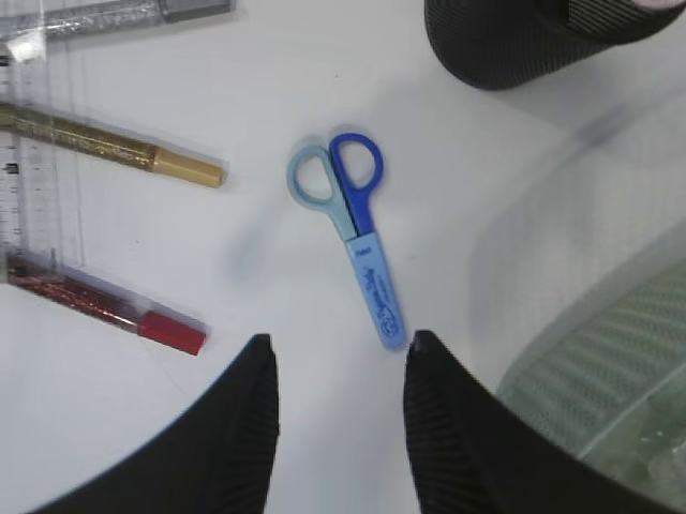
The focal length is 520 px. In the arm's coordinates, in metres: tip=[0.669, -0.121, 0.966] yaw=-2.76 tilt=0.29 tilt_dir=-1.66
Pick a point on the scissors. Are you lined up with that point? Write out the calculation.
Scissors: pixel (346, 208)
Going straight down, the gripper lands at: (293, 231)
Offset right in the picture ≈ 0.029 m
Offset up in the picture ≈ 0.012 m
Picture right, in the arm's axes = (cos(yaw), sin(yaw)) = (cos(-2.76), sin(-2.76)) = (-0.928, -0.372)
Picture up, in the arm's axes = (-sin(yaw), cos(yaw)) = (0.372, -0.928)
Move = offset right × picture right + offset up × picture up = 0.029 × (-0.928, -0.372) + 0.012 × (0.372, -0.928) = (-0.022, -0.022) m
Target = tip + move = (0.669, -0.121) + (-0.022, -0.022) = (0.647, -0.143) m
Distance to move = √((-0.022)² + (-0.022)²) = 0.031 m
Lined up (within 0.02 m)? 0.031 ≥ 0.02, so no
